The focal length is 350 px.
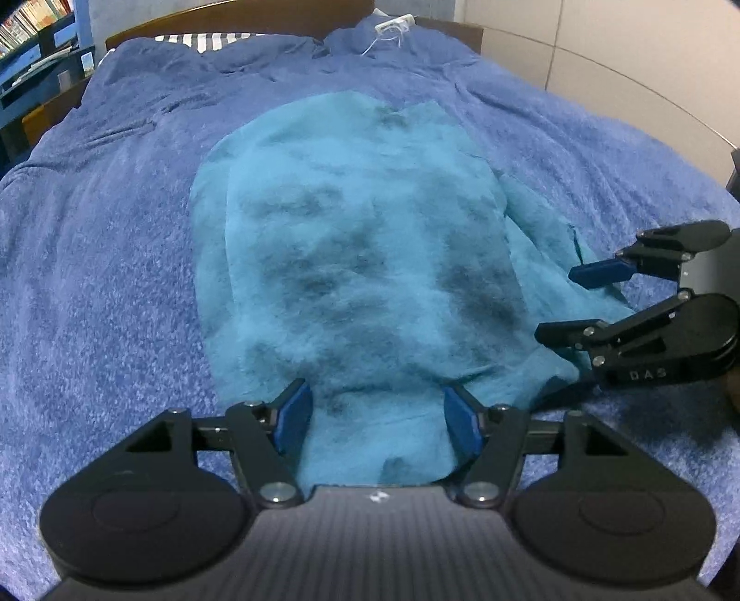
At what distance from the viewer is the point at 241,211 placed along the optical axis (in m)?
0.209

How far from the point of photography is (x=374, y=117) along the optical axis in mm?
326

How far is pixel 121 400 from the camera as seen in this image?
0.605 ft

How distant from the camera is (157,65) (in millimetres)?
790

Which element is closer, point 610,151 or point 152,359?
point 152,359

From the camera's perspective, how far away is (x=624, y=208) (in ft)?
1.161

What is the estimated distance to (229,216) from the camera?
211 millimetres

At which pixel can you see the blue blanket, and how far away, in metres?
(107, 258), 0.291 metres

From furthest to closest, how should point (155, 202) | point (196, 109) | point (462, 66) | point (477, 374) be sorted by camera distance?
point (462, 66), point (196, 109), point (155, 202), point (477, 374)

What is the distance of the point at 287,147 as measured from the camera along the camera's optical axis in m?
0.264

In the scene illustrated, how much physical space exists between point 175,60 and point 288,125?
116.4 cm

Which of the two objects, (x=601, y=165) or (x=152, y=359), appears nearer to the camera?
(x=152, y=359)

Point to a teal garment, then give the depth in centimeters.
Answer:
(361, 254), 19.5 centimeters

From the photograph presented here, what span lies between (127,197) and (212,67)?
0.919 meters

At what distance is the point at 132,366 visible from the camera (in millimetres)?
205

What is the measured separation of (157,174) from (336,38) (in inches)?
44.46

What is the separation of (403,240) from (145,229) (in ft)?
0.994

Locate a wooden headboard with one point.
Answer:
(138, 34)

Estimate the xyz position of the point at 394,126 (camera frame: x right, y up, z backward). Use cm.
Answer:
(2.2, 20.0, -32.7)

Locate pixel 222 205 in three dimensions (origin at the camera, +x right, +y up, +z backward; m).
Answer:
(-0.112, 0.080, -0.226)
